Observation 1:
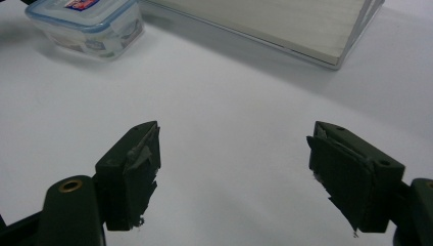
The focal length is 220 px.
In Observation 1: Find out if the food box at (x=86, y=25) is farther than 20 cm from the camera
Yes.
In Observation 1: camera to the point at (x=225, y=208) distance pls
~16.6 cm.
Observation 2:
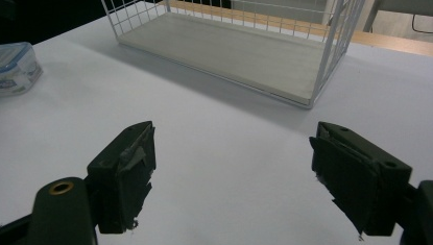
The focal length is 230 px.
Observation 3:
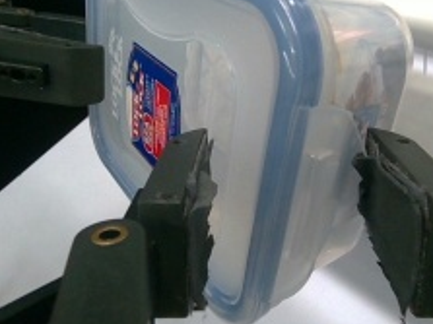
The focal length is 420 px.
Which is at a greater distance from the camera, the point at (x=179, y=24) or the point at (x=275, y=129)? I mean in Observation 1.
The point at (x=179, y=24).
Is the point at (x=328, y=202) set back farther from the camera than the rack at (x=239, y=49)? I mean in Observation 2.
No.
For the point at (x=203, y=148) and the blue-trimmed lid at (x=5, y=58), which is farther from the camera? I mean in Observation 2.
The blue-trimmed lid at (x=5, y=58).
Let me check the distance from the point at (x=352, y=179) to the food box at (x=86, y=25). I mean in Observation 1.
~27.9 cm.
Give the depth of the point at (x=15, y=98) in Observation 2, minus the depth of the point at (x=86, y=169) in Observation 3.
-13.3 cm.
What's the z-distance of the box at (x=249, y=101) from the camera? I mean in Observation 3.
~9.5 cm.
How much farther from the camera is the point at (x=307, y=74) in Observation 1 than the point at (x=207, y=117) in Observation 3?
12.3 cm.
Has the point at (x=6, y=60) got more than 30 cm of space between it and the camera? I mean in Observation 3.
No.
